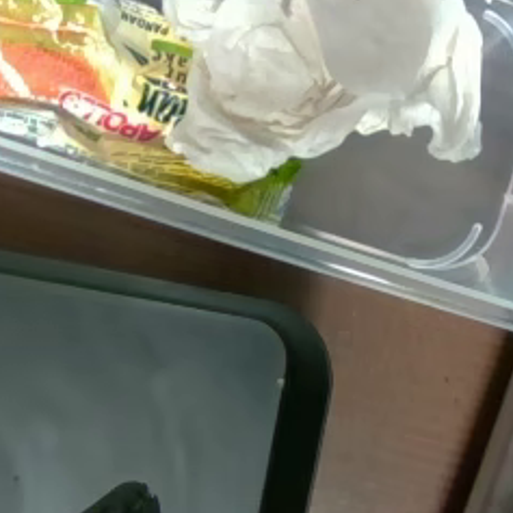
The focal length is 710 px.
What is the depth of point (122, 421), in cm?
24.6
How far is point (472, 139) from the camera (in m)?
0.220
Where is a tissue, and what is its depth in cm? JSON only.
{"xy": [327, 63], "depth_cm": 19.4}
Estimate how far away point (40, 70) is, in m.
0.215
